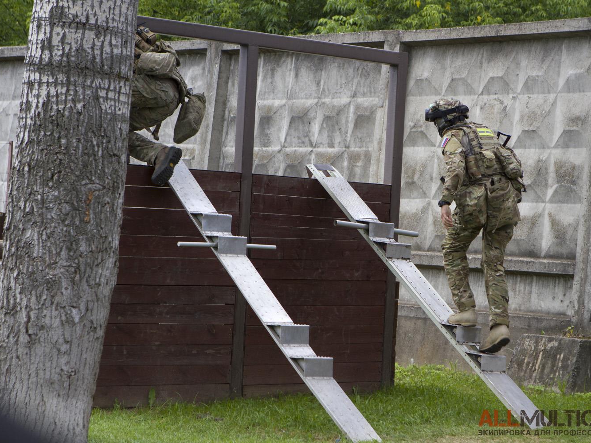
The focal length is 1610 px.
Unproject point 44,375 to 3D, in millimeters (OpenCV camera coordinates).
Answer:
(-1205, 742, 7715)

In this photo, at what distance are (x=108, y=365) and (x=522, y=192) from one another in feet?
18.5

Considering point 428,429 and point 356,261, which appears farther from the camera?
point 356,261

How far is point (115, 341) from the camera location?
1159 cm

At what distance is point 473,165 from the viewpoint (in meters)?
11.8

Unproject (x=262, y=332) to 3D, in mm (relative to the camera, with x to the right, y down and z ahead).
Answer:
(-266, 885, 12846)

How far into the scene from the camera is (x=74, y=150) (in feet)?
25.1

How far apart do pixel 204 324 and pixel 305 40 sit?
2450mm

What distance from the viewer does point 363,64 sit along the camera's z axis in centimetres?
1787

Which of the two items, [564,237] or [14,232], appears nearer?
[14,232]

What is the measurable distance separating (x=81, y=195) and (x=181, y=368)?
15.1 feet

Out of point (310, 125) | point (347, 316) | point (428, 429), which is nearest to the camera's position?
point (428, 429)

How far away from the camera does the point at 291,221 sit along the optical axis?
13.1 meters

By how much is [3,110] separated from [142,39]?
10.5m

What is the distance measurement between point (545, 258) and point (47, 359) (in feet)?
28.3

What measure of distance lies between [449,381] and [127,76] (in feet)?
25.6

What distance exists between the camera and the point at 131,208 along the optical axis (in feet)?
38.2

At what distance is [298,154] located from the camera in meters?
18.5

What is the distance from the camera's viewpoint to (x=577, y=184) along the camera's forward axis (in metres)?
15.2

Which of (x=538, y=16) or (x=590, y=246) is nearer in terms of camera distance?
(x=590, y=246)

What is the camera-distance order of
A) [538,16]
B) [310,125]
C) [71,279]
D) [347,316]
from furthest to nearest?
[538,16], [310,125], [347,316], [71,279]

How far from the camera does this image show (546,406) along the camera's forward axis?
12534 mm

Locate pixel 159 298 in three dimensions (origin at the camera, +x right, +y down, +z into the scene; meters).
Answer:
(-1.01, 0.57, 11.94)
